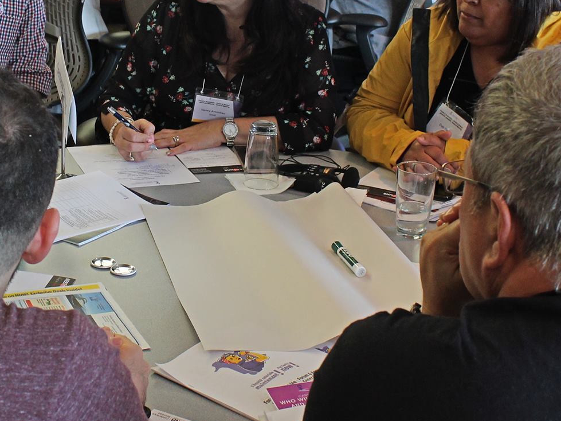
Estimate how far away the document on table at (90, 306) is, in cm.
165.1
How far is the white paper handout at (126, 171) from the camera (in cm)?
235.0
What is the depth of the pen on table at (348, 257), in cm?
180.6
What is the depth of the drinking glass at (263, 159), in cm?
229.7
